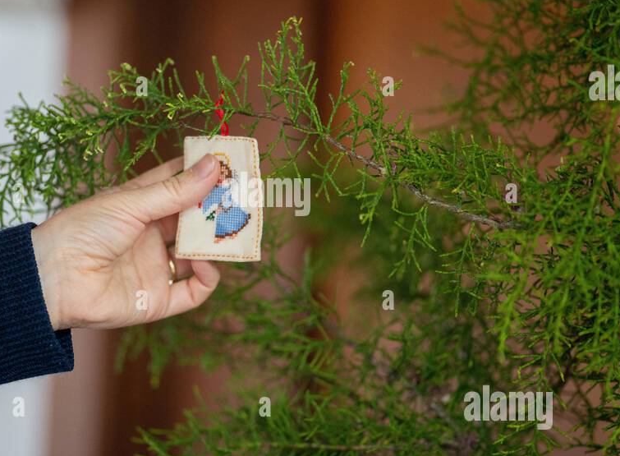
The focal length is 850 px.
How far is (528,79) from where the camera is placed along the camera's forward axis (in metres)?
0.66

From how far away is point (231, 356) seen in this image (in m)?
0.86

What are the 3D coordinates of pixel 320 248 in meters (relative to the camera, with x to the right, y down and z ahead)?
(0.01, 0.03, 1.06)

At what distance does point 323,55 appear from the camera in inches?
51.2

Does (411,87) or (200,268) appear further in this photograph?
(411,87)

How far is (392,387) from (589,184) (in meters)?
0.26

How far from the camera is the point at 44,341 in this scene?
0.59 meters

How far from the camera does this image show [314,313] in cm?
72

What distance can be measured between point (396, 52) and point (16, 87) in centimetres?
60

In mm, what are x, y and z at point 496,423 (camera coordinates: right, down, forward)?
(142, 150, 655)

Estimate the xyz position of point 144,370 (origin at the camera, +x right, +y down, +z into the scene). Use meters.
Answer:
(-0.26, 0.22, 1.29)

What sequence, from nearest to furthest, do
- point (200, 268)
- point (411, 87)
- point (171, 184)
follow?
1. point (171, 184)
2. point (200, 268)
3. point (411, 87)

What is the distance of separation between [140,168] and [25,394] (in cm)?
51

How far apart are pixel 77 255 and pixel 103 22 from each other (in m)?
0.76

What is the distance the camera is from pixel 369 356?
26.8 inches

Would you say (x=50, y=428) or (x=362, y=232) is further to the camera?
(x=50, y=428)

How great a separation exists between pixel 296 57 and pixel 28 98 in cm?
98

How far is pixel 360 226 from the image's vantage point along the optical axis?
90 centimetres

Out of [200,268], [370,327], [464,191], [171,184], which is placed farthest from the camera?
[370,327]

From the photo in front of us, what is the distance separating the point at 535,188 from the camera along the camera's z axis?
0.46 metres

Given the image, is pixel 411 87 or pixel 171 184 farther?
pixel 411 87

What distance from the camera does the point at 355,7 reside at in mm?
1259

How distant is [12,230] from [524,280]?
0.36 meters
